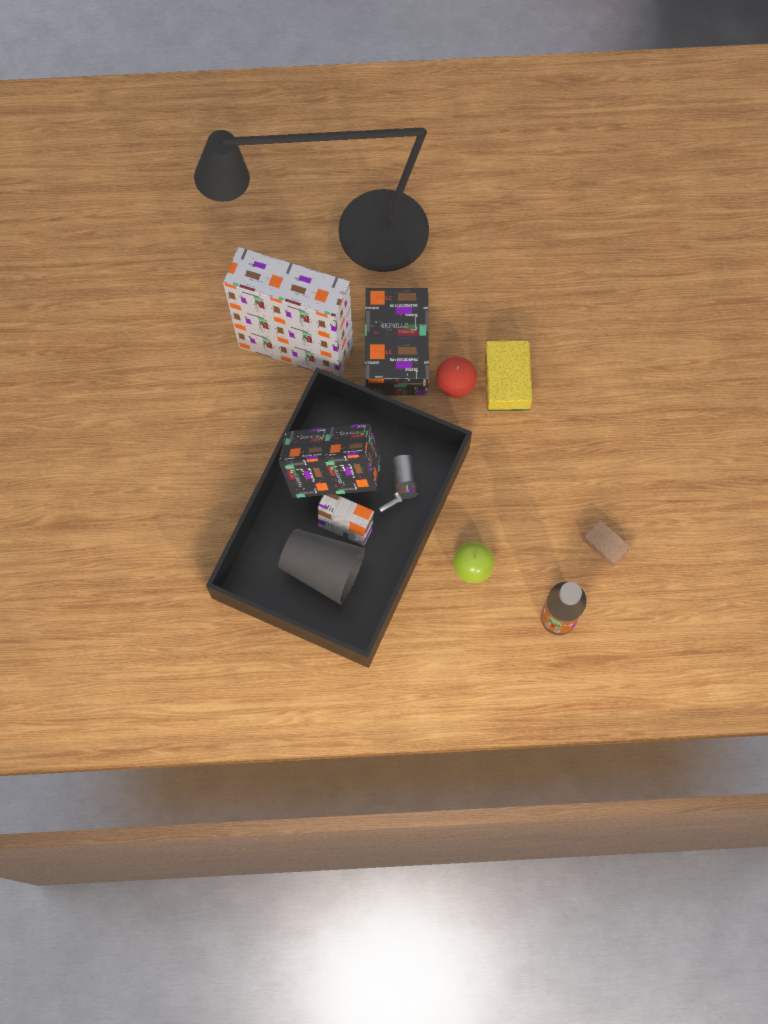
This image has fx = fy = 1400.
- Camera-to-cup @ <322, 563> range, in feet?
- 6.7 feet
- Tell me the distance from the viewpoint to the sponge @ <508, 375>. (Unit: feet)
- 7.1 feet
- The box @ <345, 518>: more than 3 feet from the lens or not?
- Yes
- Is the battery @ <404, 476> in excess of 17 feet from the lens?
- No
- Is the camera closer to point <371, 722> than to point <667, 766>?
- Yes
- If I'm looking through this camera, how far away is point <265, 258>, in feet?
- 6.7 feet
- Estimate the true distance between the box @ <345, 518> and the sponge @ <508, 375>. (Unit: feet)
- 1.2 feet
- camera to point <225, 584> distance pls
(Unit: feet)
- 6.9 feet
